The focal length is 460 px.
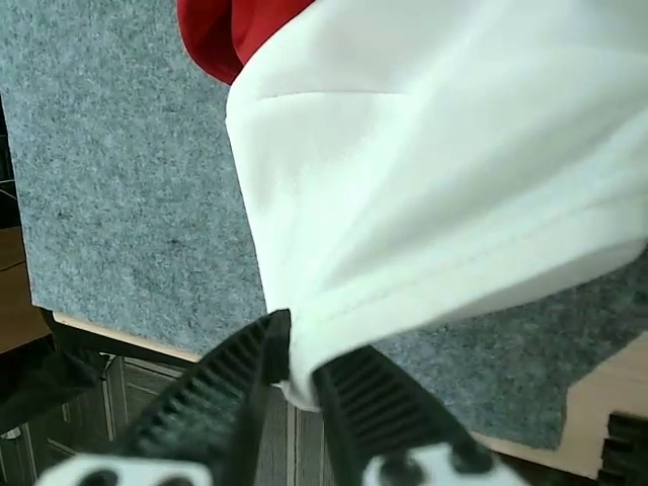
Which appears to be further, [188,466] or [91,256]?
[91,256]

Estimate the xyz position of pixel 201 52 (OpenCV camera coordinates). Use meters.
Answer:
(-0.050, -0.079, 0.189)

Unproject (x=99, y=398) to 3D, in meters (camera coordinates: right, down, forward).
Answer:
(-0.745, 0.511, 1.530)

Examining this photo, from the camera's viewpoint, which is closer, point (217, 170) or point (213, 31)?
point (213, 31)

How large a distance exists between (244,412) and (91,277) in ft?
0.932

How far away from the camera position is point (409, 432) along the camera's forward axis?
85 millimetres

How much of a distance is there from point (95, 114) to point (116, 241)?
0.083m

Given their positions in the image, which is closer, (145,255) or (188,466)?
(188,466)

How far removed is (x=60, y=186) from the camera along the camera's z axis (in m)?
0.322

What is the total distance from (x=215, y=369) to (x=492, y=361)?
0.157m

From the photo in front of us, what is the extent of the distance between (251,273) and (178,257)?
5.5 centimetres

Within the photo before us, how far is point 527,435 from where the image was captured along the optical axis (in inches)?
8.56

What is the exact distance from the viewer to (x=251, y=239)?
26.4cm

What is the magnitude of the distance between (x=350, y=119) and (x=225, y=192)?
119 mm

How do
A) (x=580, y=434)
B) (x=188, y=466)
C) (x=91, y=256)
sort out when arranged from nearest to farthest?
(x=188, y=466)
(x=580, y=434)
(x=91, y=256)

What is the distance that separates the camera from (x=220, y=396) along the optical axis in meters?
0.095

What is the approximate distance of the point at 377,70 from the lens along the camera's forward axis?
16.3 centimetres

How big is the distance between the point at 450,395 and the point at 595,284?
0.086 metres

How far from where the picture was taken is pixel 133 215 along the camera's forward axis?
0.981ft

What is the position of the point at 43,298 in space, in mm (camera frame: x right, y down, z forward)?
(-221, 42, 362)

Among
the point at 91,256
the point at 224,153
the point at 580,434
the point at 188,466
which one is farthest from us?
the point at 91,256

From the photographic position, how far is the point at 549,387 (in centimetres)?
20.9

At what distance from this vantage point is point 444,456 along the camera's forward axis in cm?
7.8
